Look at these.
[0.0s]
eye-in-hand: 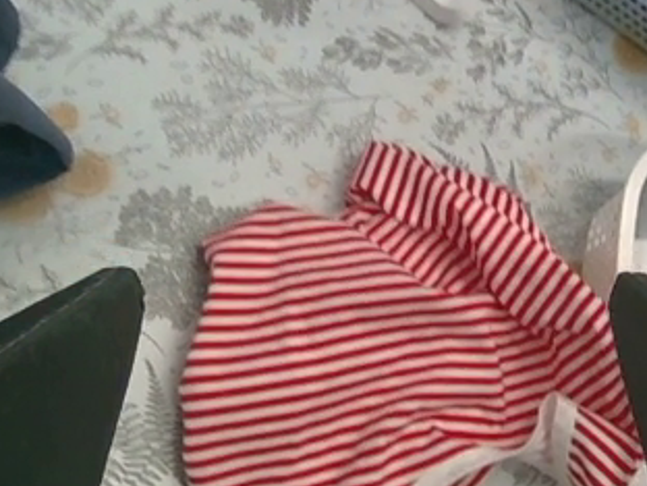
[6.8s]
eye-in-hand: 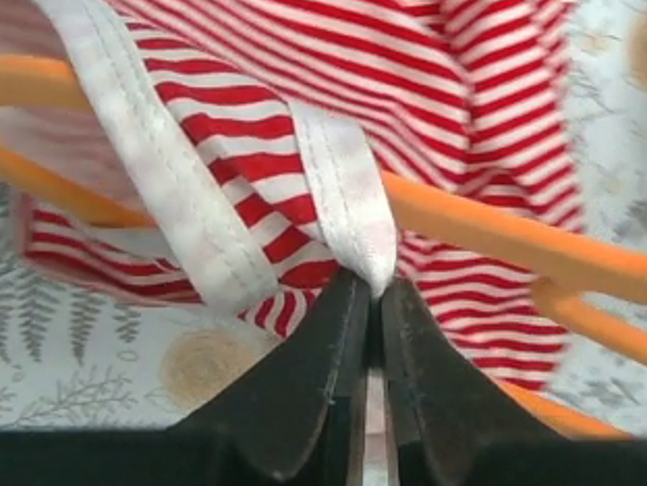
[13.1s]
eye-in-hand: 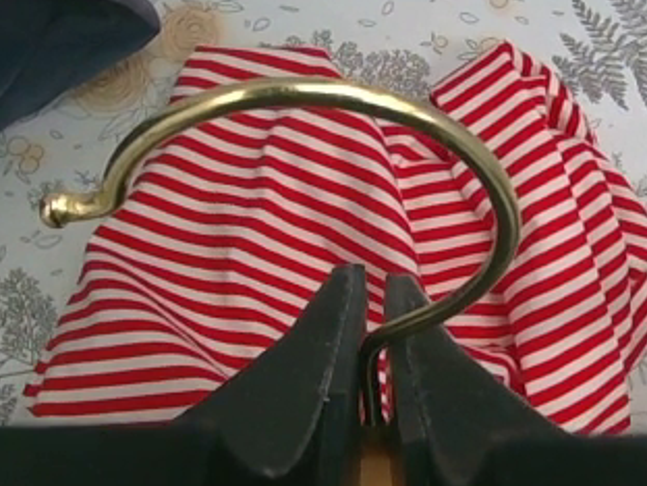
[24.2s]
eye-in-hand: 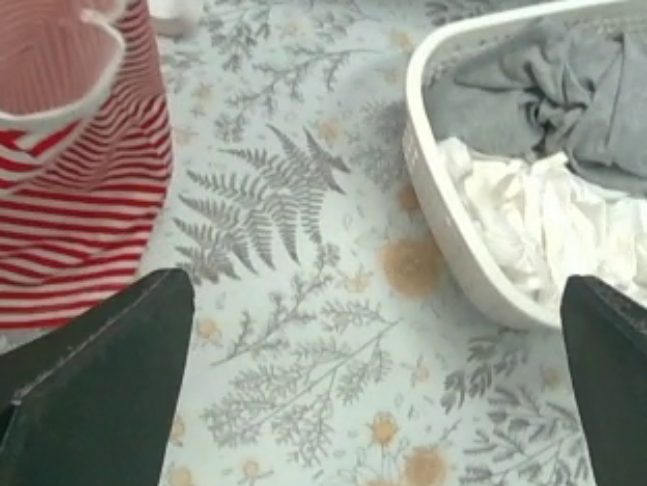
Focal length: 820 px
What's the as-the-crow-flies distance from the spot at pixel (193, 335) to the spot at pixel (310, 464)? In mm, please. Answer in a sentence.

The spot at pixel (310, 464) lies at a distance from the spot at pixel (193, 335) of about 111mm.

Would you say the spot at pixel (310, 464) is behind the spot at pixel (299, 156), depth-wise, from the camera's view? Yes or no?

no

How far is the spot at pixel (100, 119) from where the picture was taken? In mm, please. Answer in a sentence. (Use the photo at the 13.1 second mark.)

The z-distance from the camera to the spot at pixel (100, 119) is 374mm.

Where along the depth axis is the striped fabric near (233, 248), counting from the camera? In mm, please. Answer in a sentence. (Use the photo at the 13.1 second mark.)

The camera is separated from the striped fabric near (233, 248) by 338mm.

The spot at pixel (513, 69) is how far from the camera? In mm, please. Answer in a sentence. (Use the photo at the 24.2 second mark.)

The spot at pixel (513, 69) has a depth from the camera of 621mm.

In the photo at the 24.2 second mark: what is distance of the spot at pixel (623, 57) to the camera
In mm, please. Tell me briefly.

The depth of the spot at pixel (623, 57) is 617mm.

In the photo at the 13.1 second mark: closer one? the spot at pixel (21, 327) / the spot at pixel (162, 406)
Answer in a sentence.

From the camera's viewpoint, the closer of the spot at pixel (21, 327) and the spot at pixel (162, 406) is the spot at pixel (162, 406).

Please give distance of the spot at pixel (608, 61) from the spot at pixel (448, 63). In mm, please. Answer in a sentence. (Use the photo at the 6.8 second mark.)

A string stretched from the spot at pixel (608, 61) to the spot at pixel (448, 63) would measure 136mm.

